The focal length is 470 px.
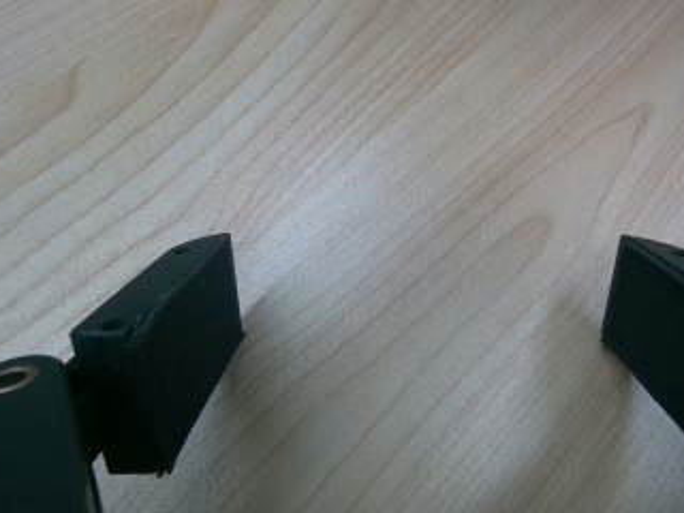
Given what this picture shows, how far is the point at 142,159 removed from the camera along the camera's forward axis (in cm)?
13.1

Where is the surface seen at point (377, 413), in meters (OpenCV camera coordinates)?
(0.008, 0.033, 0.097)

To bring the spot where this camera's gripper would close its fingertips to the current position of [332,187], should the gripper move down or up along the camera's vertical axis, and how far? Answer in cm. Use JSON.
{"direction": "up", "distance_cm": 2.6}

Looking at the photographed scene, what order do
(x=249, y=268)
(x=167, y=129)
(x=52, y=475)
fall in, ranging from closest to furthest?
1. (x=52, y=475)
2. (x=249, y=268)
3. (x=167, y=129)

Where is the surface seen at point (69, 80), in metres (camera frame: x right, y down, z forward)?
(-0.081, -0.053, 0.147)

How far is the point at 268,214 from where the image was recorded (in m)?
0.12

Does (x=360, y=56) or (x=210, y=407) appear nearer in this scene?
(x=210, y=407)

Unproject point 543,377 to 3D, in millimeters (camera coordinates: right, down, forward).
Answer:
(44, 26, 97)

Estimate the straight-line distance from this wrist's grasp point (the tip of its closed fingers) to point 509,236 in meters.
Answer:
0.03

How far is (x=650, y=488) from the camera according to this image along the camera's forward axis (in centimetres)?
8.5

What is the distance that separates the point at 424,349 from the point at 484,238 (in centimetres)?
3.2

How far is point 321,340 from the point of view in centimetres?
10.5

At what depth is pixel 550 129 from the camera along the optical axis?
0.13 metres

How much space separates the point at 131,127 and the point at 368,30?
0.254ft

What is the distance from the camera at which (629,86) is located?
0.428 ft

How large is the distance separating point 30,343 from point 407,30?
0.439ft

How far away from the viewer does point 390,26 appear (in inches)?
5.83

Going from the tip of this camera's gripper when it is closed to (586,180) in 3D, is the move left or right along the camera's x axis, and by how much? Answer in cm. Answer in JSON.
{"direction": "right", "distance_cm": 4.5}

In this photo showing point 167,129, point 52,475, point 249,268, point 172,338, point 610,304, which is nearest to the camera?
point 52,475

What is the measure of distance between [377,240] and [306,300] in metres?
0.02

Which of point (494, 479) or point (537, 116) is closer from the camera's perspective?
point (494, 479)

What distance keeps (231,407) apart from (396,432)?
1.38 inches

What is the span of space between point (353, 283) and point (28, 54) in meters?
0.13

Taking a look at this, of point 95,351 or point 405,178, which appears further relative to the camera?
point 405,178

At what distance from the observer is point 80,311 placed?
113 millimetres

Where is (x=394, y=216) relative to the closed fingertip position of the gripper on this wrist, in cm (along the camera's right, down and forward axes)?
(-0.7, -1.7, 0.5)

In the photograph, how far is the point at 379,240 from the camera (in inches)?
4.50
